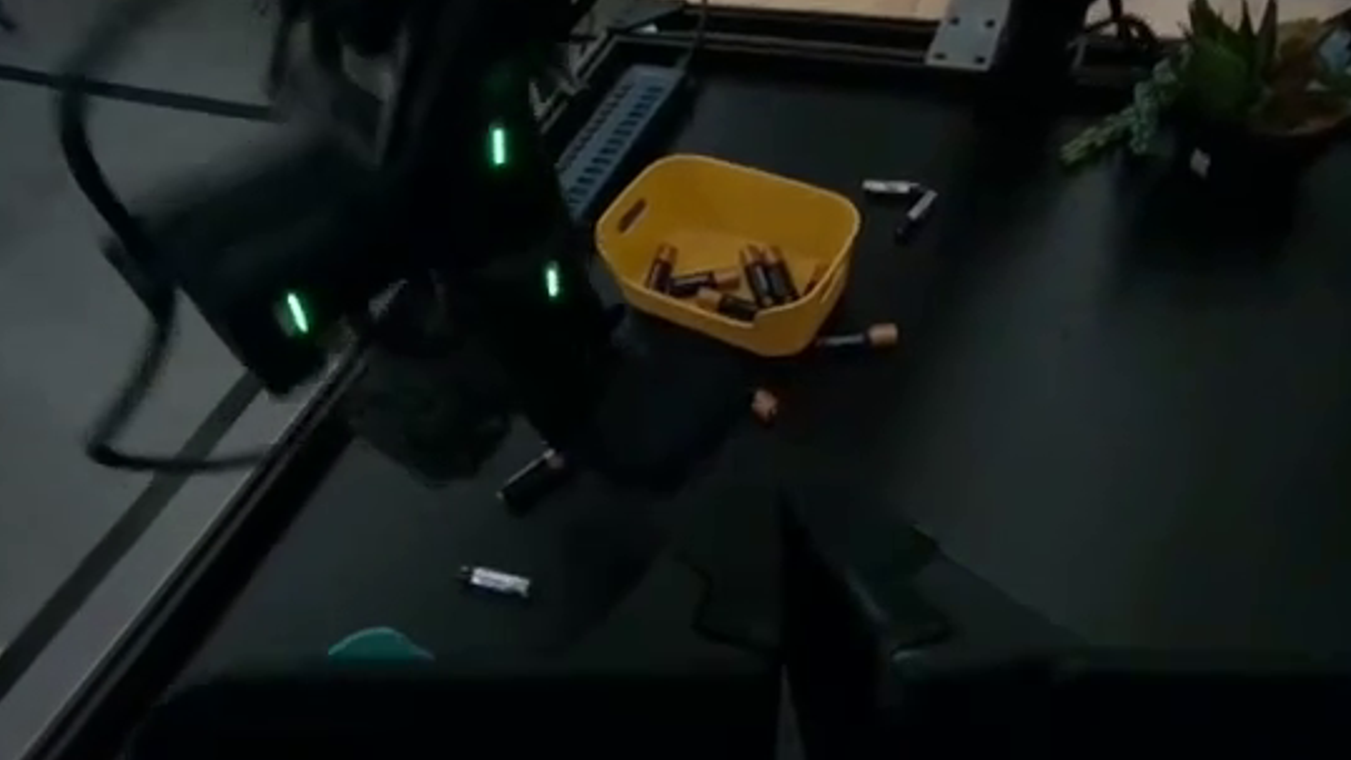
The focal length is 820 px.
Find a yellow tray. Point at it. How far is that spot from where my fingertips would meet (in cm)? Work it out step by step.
Where the fingertips would meet: at (769, 483), depth ≈ 11.0 cm
Yellow tray: at (708, 206), depth ≈ 57.0 cm
Ahead = object depth - fingertip depth = 57.0 - 11.0 = 46.0 cm
Right of the fingertips ≈ -0.1 cm
Down from the fingertips ≈ -11.3 cm
Straight-line distance = sqrt(ahead^2 + right^2 + down^2) = sqrt(46.0^2 + (-0.1)^2 + (-11.3)^2) = 47.4 cm
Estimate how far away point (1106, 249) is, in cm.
52.8
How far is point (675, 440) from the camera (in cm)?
29.7
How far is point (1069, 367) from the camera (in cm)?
47.5
